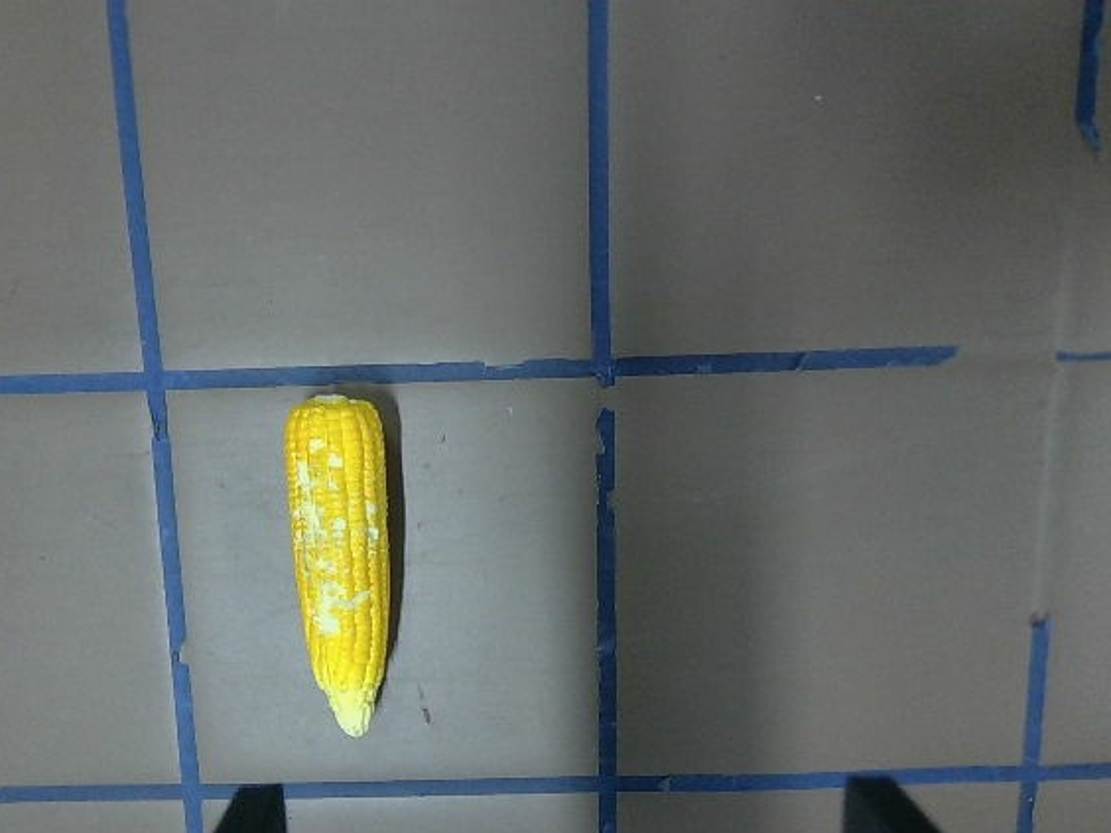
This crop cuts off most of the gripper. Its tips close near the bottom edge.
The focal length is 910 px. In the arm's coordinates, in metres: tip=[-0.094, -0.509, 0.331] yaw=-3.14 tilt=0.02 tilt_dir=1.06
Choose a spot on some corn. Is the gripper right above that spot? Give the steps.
Corn: at (333, 438)
Where the gripper would land: (520, 501)
Gap right in the picture ≈ -0.090 m
Gap up in the picture ≈ 0.040 m
Picture right, in the arm's axes = (cos(yaw), sin(yaw)) = (cos(-3.14), sin(-3.14)) = (-1.000, -0.002)
Picture up, in the arm's axes = (-sin(yaw), cos(yaw)) = (0.002, -1.000)
Move = gap right × picture right + gap up × picture up = -0.090 × (-1.000, -0.002) + 0.040 × (0.002, -1.000) = (0.090, -0.040) m
New position = tip + move = (-0.094, -0.509) + (0.090, -0.040) = (-0.004, -0.549) m
Distance to move = √(0.090² + (-0.040)²) = 0.098 m
Lined up (within 0.02 m)? 0.098 ≥ 0.02, so no
